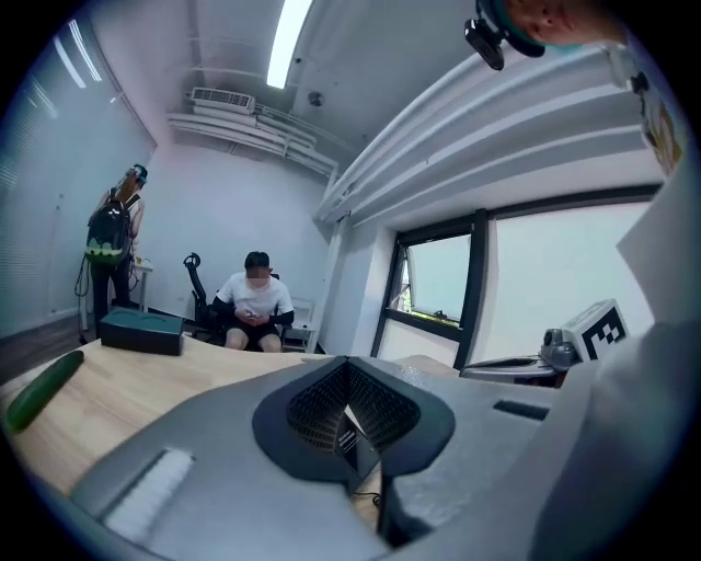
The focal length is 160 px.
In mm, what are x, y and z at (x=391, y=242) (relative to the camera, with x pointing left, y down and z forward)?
(-453, -372, 1743)

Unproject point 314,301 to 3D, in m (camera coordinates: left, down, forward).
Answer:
(0.523, 0.374, 2.440)

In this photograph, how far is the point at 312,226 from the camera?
2.500 m

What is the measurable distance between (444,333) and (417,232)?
965mm

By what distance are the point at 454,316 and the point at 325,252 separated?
199.0 centimetres

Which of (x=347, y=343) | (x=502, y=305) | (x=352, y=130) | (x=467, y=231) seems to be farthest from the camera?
(x=352, y=130)

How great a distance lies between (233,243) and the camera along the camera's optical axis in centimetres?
200.3

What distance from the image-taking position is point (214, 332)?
110.3 centimetres

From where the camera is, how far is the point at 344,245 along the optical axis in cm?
241.8

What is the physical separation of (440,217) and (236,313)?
1.781 metres

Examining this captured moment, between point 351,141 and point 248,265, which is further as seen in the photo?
point 351,141

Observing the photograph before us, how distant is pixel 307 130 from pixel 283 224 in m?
1.435

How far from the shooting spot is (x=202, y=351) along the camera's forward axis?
1.270 ft

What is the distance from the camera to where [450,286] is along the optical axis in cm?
132.1

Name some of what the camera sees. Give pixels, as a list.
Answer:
- ceiling strip light [288,43]

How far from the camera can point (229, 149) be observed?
1.863 metres

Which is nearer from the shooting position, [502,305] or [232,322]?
[502,305]

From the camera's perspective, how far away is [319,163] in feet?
7.067
